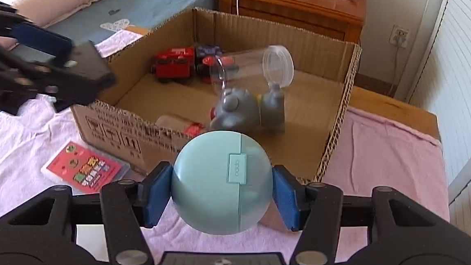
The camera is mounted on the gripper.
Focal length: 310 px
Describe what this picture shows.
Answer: A black and blue gripper is at a round pale-blue case in front of an open cardboard box with toys in it, on a table with a pink cloth.
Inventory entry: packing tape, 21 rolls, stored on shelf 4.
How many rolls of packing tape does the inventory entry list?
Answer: 21 rolls
width check, the round pale-blue plastic case @ (221, 183) vs 0.79 in: is it wider
True or false?
Answer: True
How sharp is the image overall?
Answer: Slightly soft and grainy
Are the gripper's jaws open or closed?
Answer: Partly open, around the round case
